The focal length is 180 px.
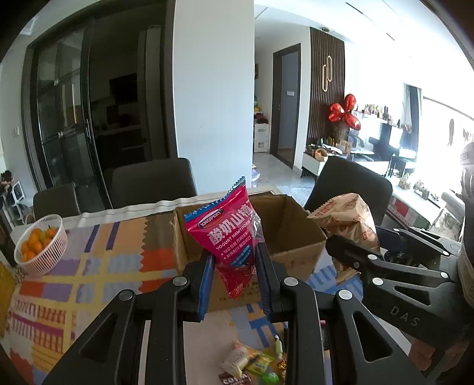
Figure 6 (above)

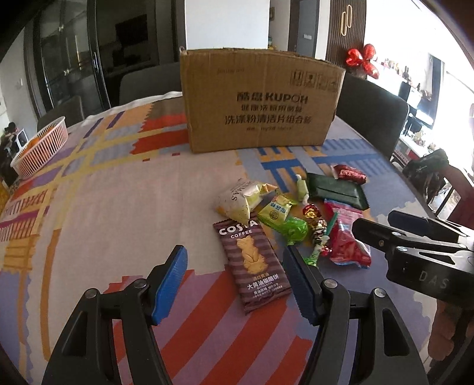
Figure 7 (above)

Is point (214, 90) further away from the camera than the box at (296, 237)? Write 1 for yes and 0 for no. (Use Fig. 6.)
1

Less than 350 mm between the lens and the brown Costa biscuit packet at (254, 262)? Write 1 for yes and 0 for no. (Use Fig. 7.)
1

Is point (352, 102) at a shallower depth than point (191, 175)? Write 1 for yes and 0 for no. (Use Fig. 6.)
0

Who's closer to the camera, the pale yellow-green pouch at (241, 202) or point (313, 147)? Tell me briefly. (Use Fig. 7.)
The pale yellow-green pouch at (241, 202) is in front.

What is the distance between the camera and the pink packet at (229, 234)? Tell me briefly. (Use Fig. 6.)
The pink packet at (229, 234) sits about 108 mm away.

